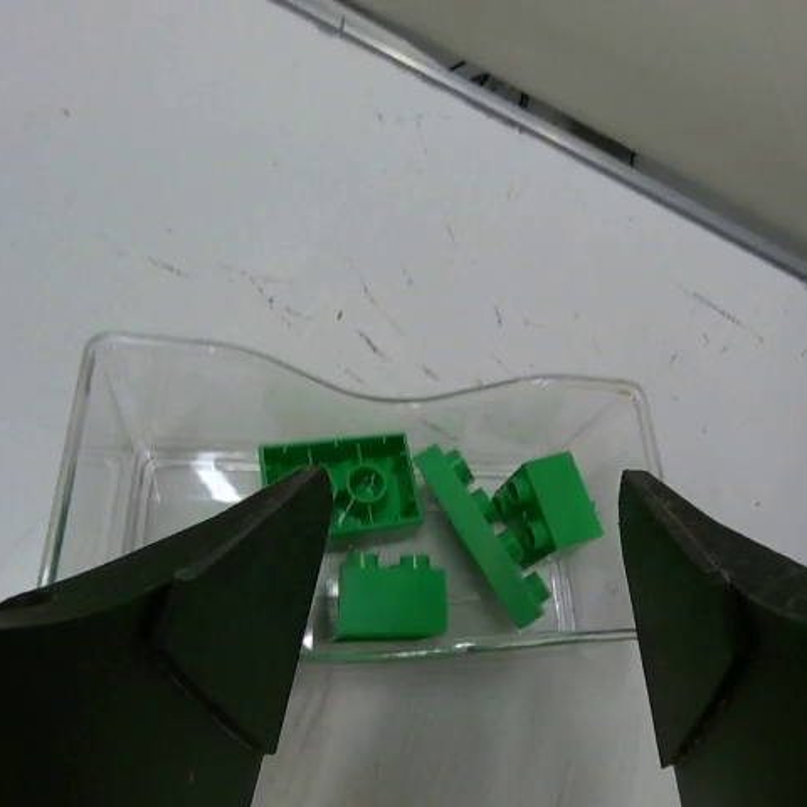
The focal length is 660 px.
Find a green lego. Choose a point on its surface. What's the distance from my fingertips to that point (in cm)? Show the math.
Where the fingertips would meet: pixel (471, 484), depth ≈ 14.9 cm
Green lego: pixel (446, 471), depth ≈ 21.7 cm
Forward = object depth − fingertip depth = 21.7 − 14.9 = 6.8 cm
Right of the fingertips ≈ -1.1 cm
Down from the fingertips ≈ 0.3 cm
Straight-line distance = √(forward² + right² + down²) = √(6.8² + (-1.1)² + 0.3²) = 6.9 cm
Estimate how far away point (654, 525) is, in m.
0.115
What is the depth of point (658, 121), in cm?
43.5
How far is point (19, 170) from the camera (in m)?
0.243
